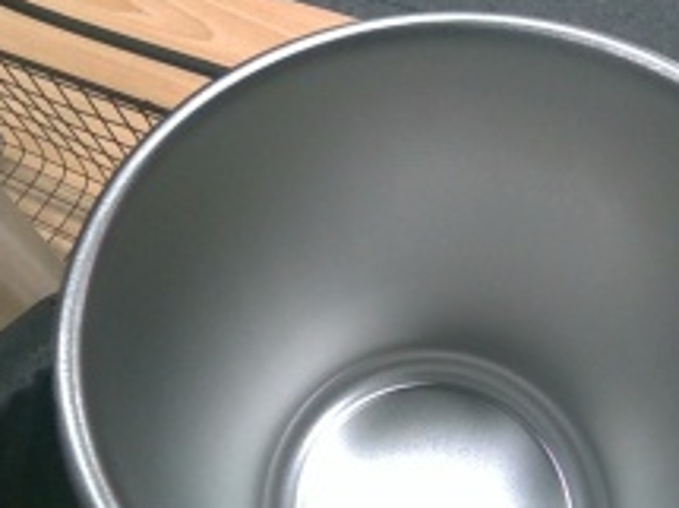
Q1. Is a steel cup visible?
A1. yes

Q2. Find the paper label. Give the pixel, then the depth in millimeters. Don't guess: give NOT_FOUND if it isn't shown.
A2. NOT_FOUND

